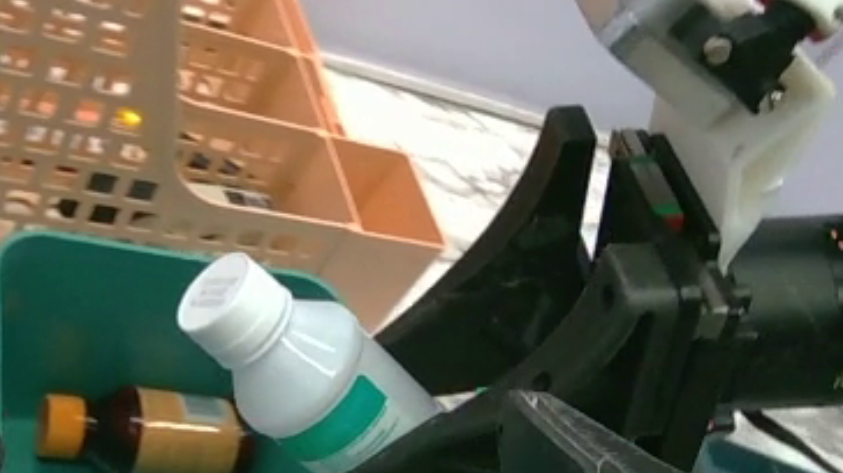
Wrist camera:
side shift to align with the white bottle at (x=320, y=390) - Right by 0.016 meters
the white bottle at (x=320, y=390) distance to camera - 0.258 meters
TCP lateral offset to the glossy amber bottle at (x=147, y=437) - Left by 0.057 meters
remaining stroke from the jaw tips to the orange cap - 0.141 meters
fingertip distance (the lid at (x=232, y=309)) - 0.103 meters
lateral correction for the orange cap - Left by 0.093 meters
